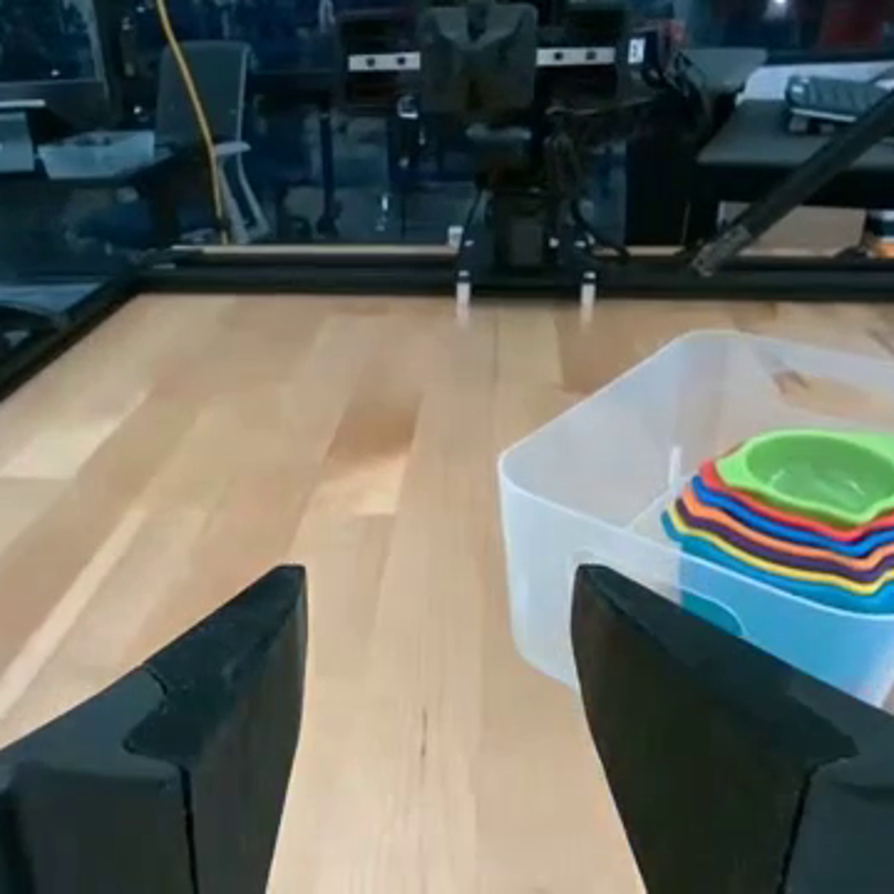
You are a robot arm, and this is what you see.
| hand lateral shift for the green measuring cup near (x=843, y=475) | right: 17cm |
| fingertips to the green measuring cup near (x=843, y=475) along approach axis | 18cm |
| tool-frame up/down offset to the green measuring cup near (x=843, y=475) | down: 5cm |
